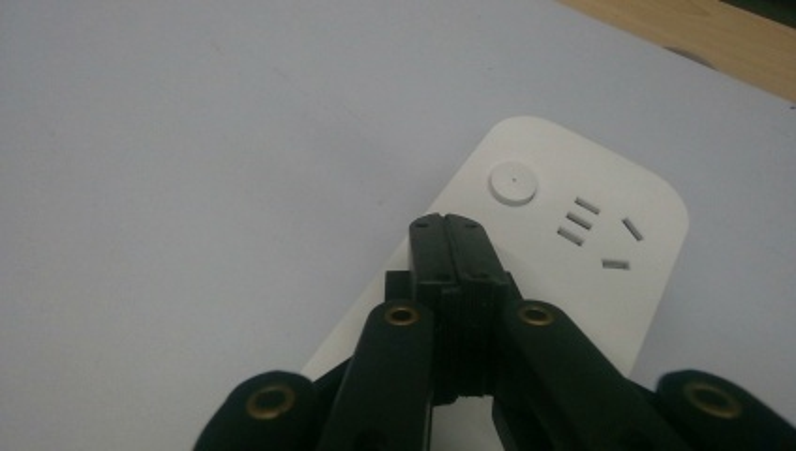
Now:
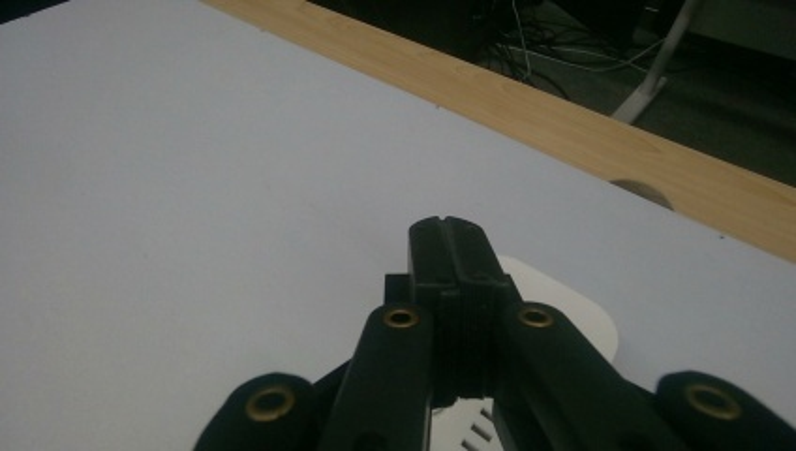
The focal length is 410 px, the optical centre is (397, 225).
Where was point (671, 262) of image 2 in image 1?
[731, 138]
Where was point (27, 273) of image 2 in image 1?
out of view
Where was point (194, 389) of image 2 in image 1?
[129, 304]
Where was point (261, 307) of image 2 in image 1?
[215, 200]
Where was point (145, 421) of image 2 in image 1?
[64, 346]
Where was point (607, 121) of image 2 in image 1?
out of view
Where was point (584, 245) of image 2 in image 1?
[625, 119]
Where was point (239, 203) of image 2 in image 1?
[180, 73]
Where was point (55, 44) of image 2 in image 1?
out of view
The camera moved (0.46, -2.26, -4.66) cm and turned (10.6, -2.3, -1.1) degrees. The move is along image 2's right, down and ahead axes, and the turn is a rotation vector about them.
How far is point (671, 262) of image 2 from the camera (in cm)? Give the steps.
Same point in image 1: (731, 138)
Lens distortion: small
With the camera's turn undone = (731, 138) rotated by (-10.6, 2.3, 1.1) degrees = (753, 220)
Parallax in x = 753 - 671 = 82 px
Pixels from centre = 753 - 397 = 356 px
Depth = (focal length * move right - pixels from centre * move ahead) / parallax = (410 * 0.46 - 356 * (-4.66)) / 82 = (188.6 - (-1658.96)) / 82 = 1847.56 / 82 = 22.5 cm
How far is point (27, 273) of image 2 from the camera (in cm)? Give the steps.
Same point in image 1: out of view, so can't triangulate
Estimated depth: about 21.4 cm
